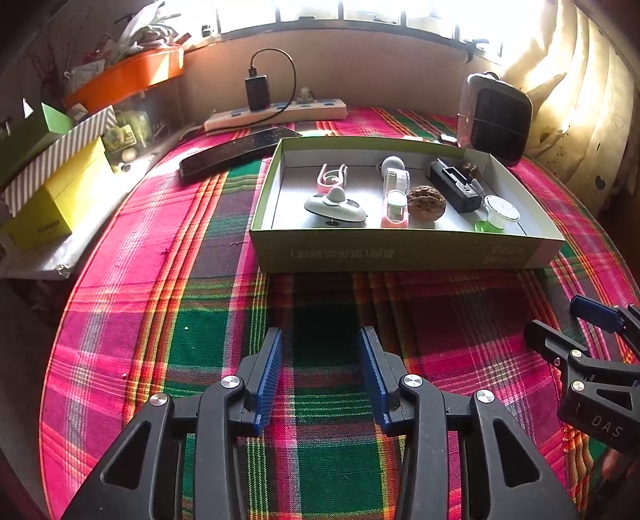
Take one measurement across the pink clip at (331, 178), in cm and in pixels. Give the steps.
Real span ≈ 2.4 cm
Opposite edges: (317, 178), (346, 179)
Apparent span = √((346 - 317)² + (179 - 178)²) = 29 px
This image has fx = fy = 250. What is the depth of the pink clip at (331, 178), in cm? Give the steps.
Depth = focal length · real span / apparent span = 250 · 2.4 / 29 = 20.7 cm
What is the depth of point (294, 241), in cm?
13.2
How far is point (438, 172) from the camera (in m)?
0.21
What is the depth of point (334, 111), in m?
0.36
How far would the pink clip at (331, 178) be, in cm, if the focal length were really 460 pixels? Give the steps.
Depth = focal length · real span / apparent span = 460 · 2.4 / 29 = 38.1 cm
